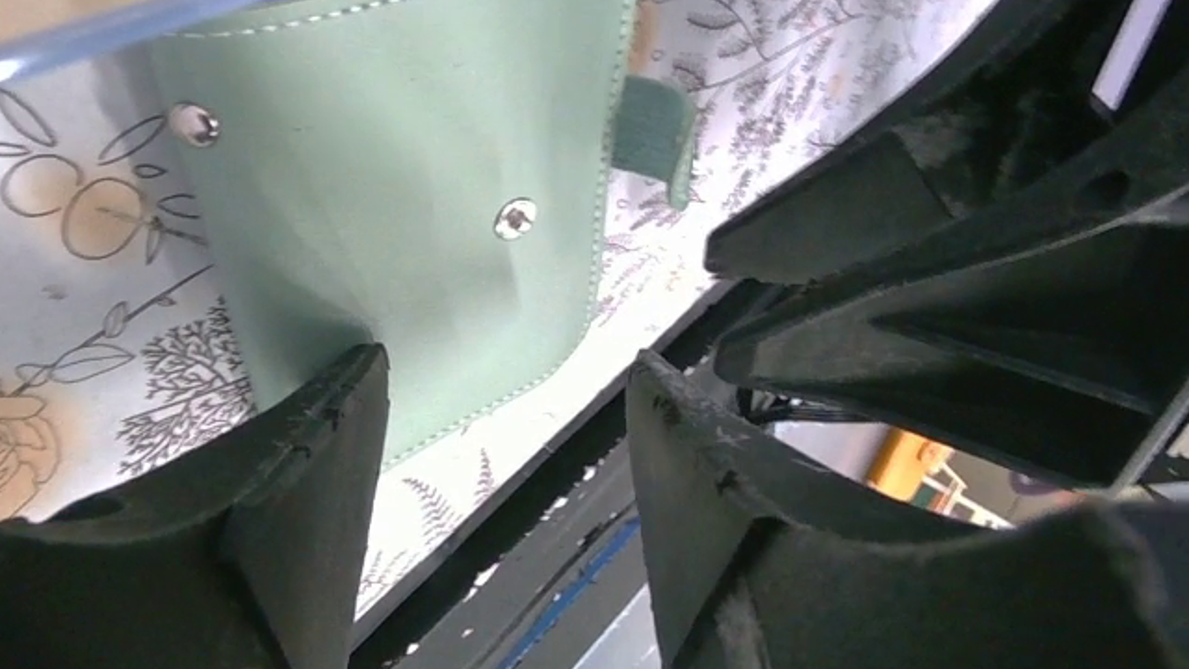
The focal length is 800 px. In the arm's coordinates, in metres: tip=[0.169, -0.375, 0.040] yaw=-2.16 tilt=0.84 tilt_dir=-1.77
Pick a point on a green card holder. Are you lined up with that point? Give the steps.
Green card holder: pixel (422, 97)
Where the gripper would land if lowered straight down: (443, 327)
Error right in the image ≈ -0.004 m
Error up in the image ≈ 0.050 m
Image right, in the arm's axes = (cos(yaw), sin(yaw)) = (cos(-2.16), sin(-2.16)) = (-0.556, -0.831)
Image up, in the arm's axes = (-sin(yaw), cos(yaw)) = (0.831, -0.556)
Move = error right × image right + error up × image up = -0.004 × (-0.556, -0.831) + 0.050 × (0.831, -0.556) = (0.044, -0.024) m
Goal = tip + move = (0.169, -0.375) + (0.044, -0.024) = (0.213, -0.399) m
Distance to move = √(0.044² + (-0.024)²) = 0.050 m
Lined up (within 0.02 m)? 0.050 ≥ 0.02, so no
